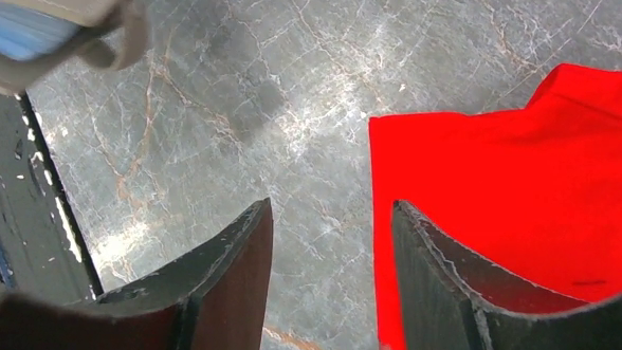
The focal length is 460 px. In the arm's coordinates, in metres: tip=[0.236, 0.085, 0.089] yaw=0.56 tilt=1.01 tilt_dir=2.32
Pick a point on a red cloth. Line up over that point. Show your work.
Red cloth: at (610, 188)
Going straight down, the gripper lands at: (379, 207)
Error right in the image: about 0.099 m
Error up in the image: about 0.007 m
Image right, in the arm's axes = (cos(yaw), sin(yaw)) = (cos(0.56), sin(0.56)) = (0.847, 0.531)
Image up, in the arm's axes = (-sin(yaw), cos(yaw)) = (-0.531, 0.847)
Move = error right * image right + error up * image up = 0.099 * (0.847, 0.531) + 0.007 * (-0.531, 0.847) = (0.080, 0.058) m
New position = tip + move = (0.236, 0.085) + (0.080, 0.058) = (0.316, 0.143) m
Distance to move = sqrt(0.080^2 + 0.058^2) = 0.099 m
Lined up before the move (within 0.02 m)? 0.099 >= 0.02, so no
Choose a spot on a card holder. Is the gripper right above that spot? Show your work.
Card holder: at (13, 7)
Going straight down, the gripper lands at: (379, 207)
Error right in the image: about -0.117 m
Error up in the image: about 0.073 m
Image right, in the arm's axes = (cos(yaw), sin(yaw)) = (cos(0.56), sin(0.56)) = (0.847, 0.531)
Image up, in the arm's axes = (-sin(yaw), cos(yaw)) = (-0.531, 0.847)
Move = error right * image right + error up * image up = -0.117 * (0.847, 0.531) + 0.073 * (-0.531, 0.847) = (-0.138, 0.000) m
New position = tip + move = (0.236, 0.085) + (-0.138, 0.000) = (0.098, 0.085) m
Distance to move = sqrt((-0.138)^2 + 0.000^2) = 0.138 m
Lined up (within 0.02 m)? 0.138 >= 0.02, so no
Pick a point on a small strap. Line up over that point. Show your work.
Small strap: at (103, 58)
Going straight down, the gripper lands at: (379, 207)
Error right in the image: about -0.111 m
Error up in the image: about 0.065 m
Image right, in the arm's axes = (cos(yaw), sin(yaw)) = (cos(0.56), sin(0.56)) = (0.847, 0.531)
Image up, in the arm's axes = (-sin(yaw), cos(yaw)) = (-0.531, 0.847)
Move = error right * image right + error up * image up = -0.111 * (0.847, 0.531) + 0.065 * (-0.531, 0.847) = (-0.129, -0.004) m
New position = tip + move = (0.236, 0.085) + (-0.129, -0.004) = (0.107, 0.081) m
Distance to move = sqrt((-0.129)^2 + (-0.004)^2) = 0.129 m
Lined up before the move (within 0.02 m)? 0.129 >= 0.02, so no
